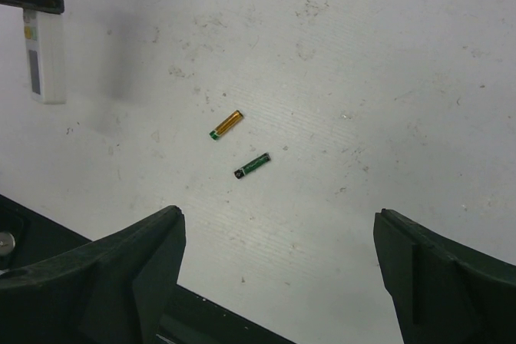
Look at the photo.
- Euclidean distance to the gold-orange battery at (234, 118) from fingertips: 9.6 inches.
